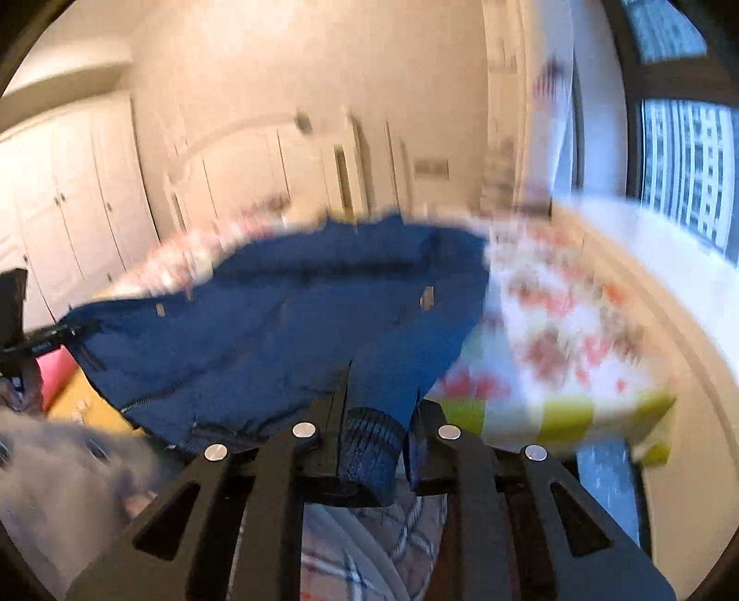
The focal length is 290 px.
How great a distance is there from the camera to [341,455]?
6.6 centimetres

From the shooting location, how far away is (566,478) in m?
0.048

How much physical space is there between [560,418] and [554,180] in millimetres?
647

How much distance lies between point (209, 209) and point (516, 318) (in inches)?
79.97

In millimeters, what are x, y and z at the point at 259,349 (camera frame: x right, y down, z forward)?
(-77, 29, 182)

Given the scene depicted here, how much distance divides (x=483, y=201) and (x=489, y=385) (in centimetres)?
100.2

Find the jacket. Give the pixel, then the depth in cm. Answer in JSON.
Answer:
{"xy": [286, 324], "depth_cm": 19.5}

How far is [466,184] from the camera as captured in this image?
4.208 feet

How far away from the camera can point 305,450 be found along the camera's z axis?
0.221 ft

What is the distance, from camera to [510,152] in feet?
2.858

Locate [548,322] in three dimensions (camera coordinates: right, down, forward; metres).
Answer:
(0.219, 0.020, 0.305)

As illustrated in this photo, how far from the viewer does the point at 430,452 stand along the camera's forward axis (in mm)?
70

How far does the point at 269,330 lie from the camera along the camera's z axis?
7.70 inches

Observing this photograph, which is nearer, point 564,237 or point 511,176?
point 564,237

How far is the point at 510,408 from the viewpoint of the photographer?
21.8 cm

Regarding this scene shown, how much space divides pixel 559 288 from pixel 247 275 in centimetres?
41.8

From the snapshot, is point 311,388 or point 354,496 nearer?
point 354,496

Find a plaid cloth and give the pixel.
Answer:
(392, 545)

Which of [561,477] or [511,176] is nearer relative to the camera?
[561,477]
